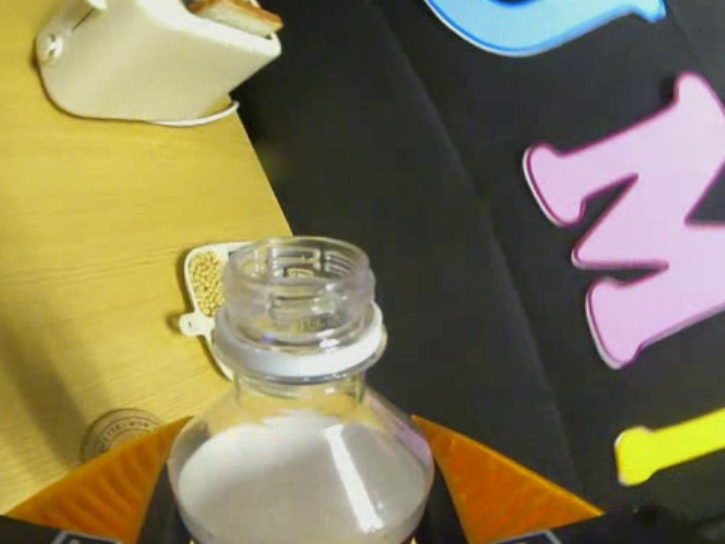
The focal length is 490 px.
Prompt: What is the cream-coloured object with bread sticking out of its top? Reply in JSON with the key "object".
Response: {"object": "toaster"}

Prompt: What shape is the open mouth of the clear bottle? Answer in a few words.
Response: Round

Prompt: what is the distance from camera to pixel [388, 149] minus the distance to pixel [425, 477]
(Unit: centimetres) No need to be exact.
Response: 51

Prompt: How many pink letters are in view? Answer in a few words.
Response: One pink letter

